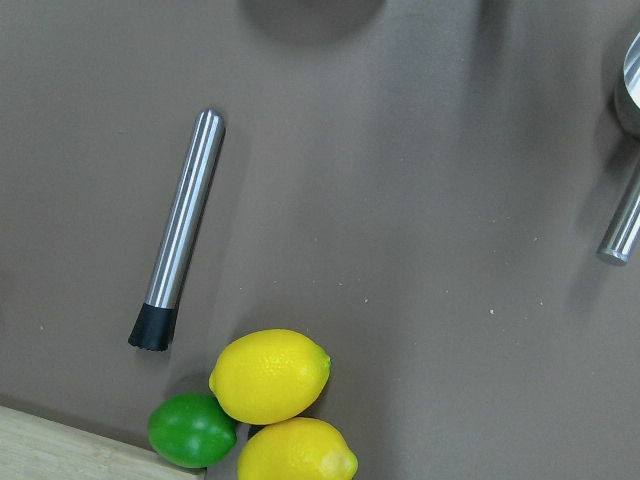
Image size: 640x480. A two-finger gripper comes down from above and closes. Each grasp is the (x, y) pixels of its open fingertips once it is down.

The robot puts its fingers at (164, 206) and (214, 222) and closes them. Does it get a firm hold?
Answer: Yes

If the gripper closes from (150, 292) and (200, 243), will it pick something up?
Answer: No

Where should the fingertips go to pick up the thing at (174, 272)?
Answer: [[162, 223], [209, 234]]

